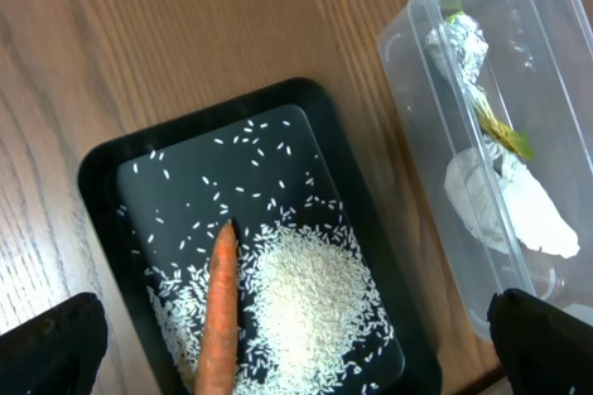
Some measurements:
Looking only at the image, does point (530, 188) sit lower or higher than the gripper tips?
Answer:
higher
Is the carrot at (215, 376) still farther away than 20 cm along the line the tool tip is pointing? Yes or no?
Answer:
no
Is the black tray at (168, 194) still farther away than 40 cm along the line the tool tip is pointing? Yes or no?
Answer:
no
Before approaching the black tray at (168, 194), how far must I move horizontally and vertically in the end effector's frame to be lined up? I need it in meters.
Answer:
left 0.095 m / down 0.081 m
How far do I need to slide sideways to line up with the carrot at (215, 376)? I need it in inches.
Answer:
left 2.2 in
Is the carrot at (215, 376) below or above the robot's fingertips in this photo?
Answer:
below
